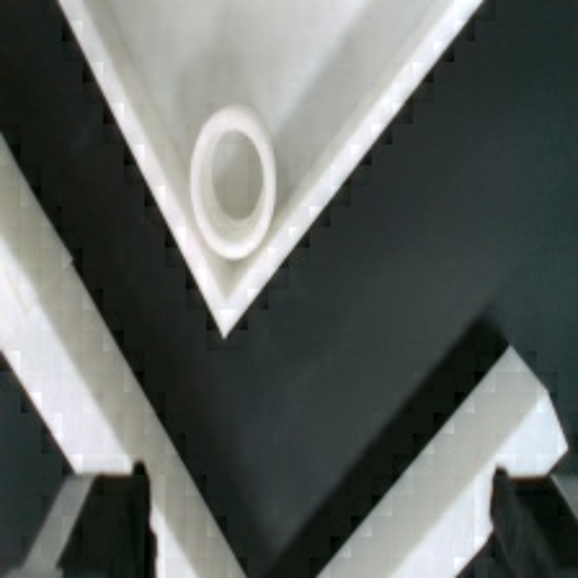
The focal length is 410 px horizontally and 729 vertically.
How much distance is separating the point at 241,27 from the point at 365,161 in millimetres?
64

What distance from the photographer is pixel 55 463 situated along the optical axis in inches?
8.09

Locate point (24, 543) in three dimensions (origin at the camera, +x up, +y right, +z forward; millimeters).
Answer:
(-76, -140, 213)

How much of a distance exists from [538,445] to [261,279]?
0.432 ft

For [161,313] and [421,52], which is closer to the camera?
[421,52]

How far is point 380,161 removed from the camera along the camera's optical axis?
0.186 metres

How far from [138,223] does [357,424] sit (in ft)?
0.393

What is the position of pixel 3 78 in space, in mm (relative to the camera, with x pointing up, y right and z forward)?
(50, -124, 175)

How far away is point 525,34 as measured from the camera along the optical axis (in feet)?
0.586

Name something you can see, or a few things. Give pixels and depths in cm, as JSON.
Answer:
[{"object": "round socket", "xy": [233, 184], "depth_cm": 18.5}]

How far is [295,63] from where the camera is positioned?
17.7 cm

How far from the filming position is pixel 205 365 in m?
0.200

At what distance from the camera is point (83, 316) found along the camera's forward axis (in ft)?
0.599

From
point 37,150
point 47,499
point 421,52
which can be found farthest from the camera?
point 47,499

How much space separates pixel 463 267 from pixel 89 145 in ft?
0.574

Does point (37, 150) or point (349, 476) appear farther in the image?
point (349, 476)

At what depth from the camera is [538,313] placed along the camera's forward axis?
20.1 centimetres

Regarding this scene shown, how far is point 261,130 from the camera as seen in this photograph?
16.3 cm
